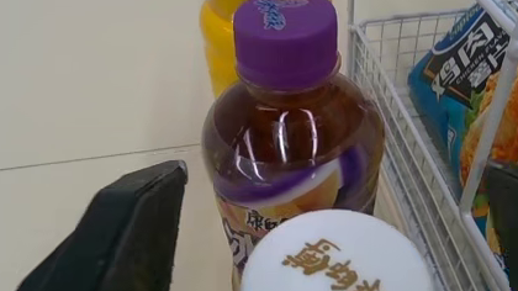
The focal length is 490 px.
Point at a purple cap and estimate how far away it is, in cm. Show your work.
Location: (285, 27)
Edges: (236, 42), (337, 38)
Size in pixels = sqrt((337 - 236)^2 + (42 - 38)^2) = 101 px
Actual size ≈ 2.8 cm
Depth = focal length * actual size / size in pixels = 490 * 2.8 / 101 = 13.6 cm
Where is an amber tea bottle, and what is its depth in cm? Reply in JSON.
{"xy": [294, 136], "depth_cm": 14.1}
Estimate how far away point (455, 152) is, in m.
0.243
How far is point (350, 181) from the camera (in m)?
0.147
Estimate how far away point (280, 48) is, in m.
0.128
